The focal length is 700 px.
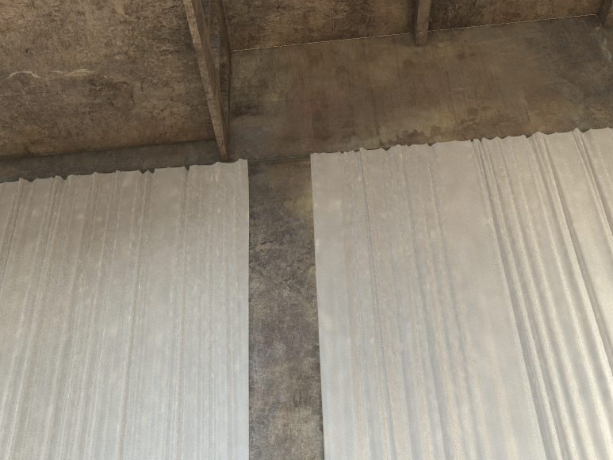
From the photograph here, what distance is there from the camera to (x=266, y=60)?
1276 cm

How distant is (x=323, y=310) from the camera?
926 cm

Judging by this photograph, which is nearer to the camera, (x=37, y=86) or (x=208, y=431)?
(x=208, y=431)

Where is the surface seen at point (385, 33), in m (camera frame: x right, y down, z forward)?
(1.38, -3.45, 12.90)

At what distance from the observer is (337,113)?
11.8 metres

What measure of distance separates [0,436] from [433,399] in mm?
5429

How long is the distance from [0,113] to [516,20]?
885 centimetres

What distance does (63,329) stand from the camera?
30.7 ft

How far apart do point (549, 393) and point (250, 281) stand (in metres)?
4.19

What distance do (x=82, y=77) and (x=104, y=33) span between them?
0.88 m

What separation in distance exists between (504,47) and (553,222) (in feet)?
13.0

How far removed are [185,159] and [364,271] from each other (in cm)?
372

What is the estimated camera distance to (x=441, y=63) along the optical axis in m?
12.4

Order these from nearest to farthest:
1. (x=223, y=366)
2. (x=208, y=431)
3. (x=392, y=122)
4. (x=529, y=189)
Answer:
1. (x=208, y=431)
2. (x=223, y=366)
3. (x=529, y=189)
4. (x=392, y=122)

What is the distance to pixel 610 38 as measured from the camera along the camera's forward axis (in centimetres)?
1244

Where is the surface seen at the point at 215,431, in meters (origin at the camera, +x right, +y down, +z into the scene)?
(-1.12, 2.47, 8.33)

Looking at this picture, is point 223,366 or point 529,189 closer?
point 223,366

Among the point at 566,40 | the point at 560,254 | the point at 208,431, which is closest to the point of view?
the point at 208,431

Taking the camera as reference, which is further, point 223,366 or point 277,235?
point 277,235

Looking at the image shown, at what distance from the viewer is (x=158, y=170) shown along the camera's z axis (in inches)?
436

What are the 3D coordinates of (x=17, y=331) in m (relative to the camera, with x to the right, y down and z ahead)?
(-4.00, 1.40, 9.40)

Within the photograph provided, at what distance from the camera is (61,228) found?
1050cm

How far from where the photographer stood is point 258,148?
11.4m
